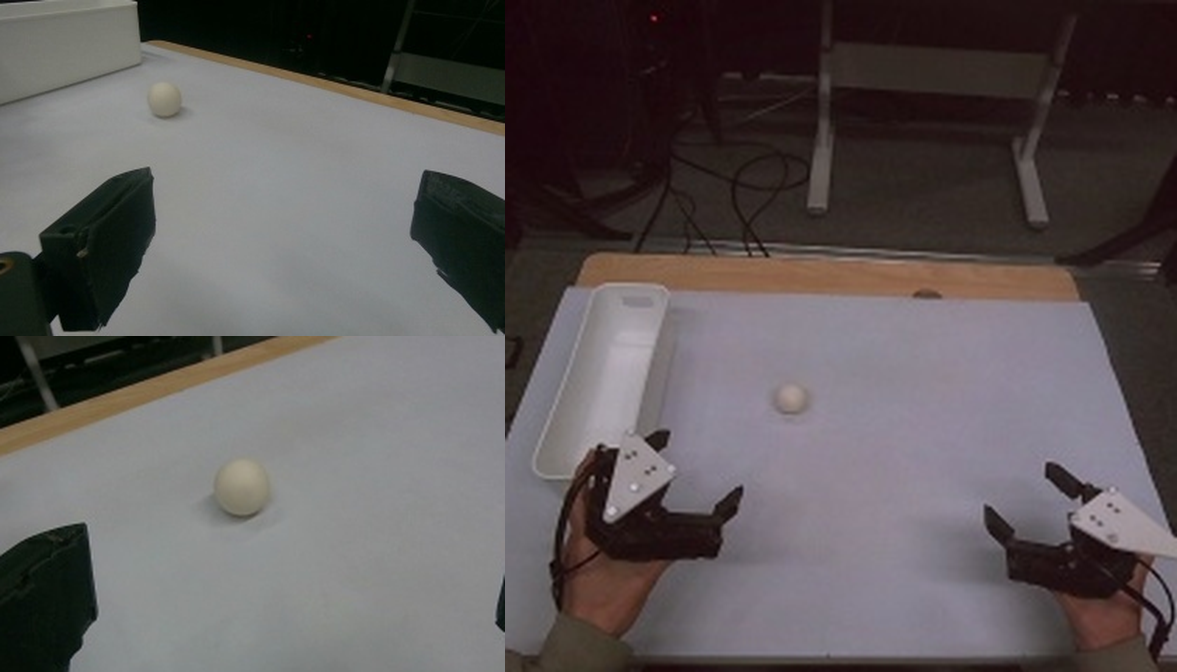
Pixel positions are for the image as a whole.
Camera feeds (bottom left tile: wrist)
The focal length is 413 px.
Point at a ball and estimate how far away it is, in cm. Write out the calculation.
Location: (241, 486)
Endpoints: (241, 458), (241, 517)
Size in the image = 517 - 458 = 59 px
Real size ≈ 4.0 cm
Depth = focal length · real size / size in the image = 413 · 4.0 / 59 = 28.0 cm
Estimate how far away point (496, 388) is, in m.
0.413
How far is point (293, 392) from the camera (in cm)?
42.5
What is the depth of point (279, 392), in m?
0.426
